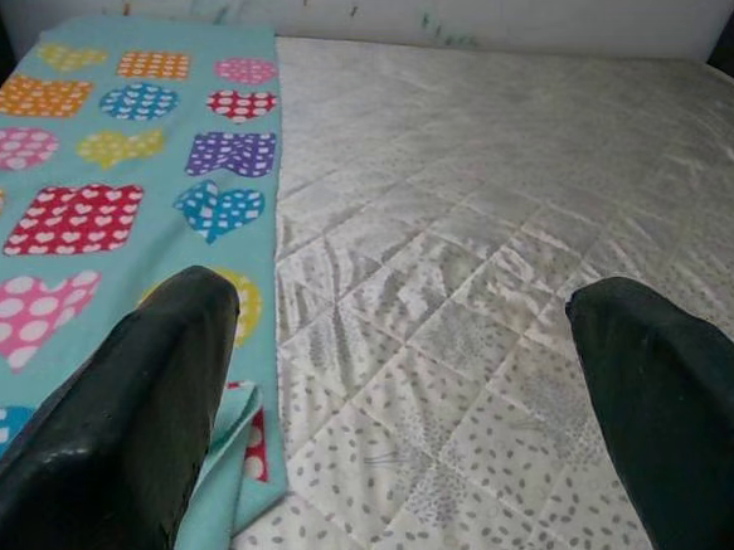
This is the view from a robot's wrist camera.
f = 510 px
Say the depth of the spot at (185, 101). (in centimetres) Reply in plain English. The distance from the camera to the spot at (185, 101) is 90.8 centimetres.
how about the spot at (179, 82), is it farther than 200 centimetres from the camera No
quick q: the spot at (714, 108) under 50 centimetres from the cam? No
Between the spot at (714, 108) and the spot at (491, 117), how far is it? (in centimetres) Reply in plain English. The estimated distance from the spot at (714, 108) to the spot at (491, 117) is 63.2 centimetres.
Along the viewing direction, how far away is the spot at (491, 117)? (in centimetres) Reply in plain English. The spot at (491, 117) sits 102.7 centimetres from the camera.
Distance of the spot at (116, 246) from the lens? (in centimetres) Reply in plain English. The depth of the spot at (116, 246) is 60.9 centimetres.
